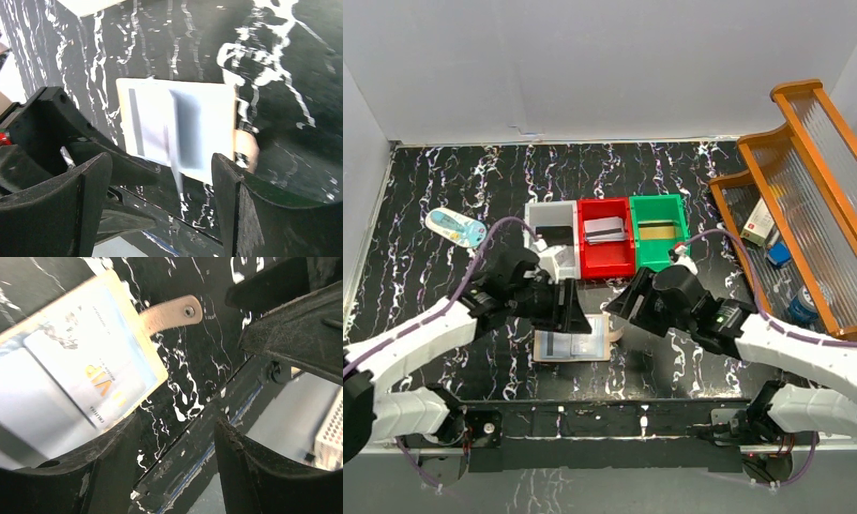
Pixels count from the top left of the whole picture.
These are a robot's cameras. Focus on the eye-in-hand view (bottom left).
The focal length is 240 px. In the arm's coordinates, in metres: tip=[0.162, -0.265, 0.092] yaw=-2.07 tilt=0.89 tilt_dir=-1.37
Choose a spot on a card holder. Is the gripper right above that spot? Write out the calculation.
Card holder: pixel (132, 329)
Going straight down, the gripper lands at: (120, 391)
Gap right in the image ≈ 0.014 m
Gap up in the image ≈ 0.049 m
Image right, in the arm's axes = (cos(yaw), sin(yaw)) = (cos(-2.07), sin(-2.07)) = (-0.479, -0.878)
Image up, in the arm's axes = (-sin(yaw), cos(yaw)) = (0.878, -0.479)
Move = gap right × image right + gap up × image up = 0.014 × (-0.479, -0.878) + 0.049 × (0.878, -0.479) = (0.036, -0.036) m
New position = tip + move = (0.162, -0.265) + (0.036, -0.036) = (0.198, -0.301) m
Length of the move = √(0.036² + (-0.036)²) = 0.051 m
Lined up (within 0.02 m)? 0.051 ≥ 0.02, so no
